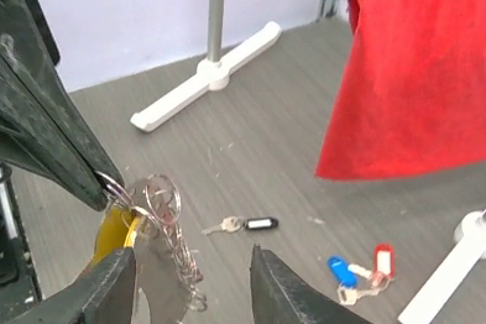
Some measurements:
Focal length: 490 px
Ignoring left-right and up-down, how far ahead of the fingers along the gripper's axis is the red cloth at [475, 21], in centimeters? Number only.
31.4
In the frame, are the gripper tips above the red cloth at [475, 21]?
no
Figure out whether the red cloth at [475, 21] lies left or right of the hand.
right
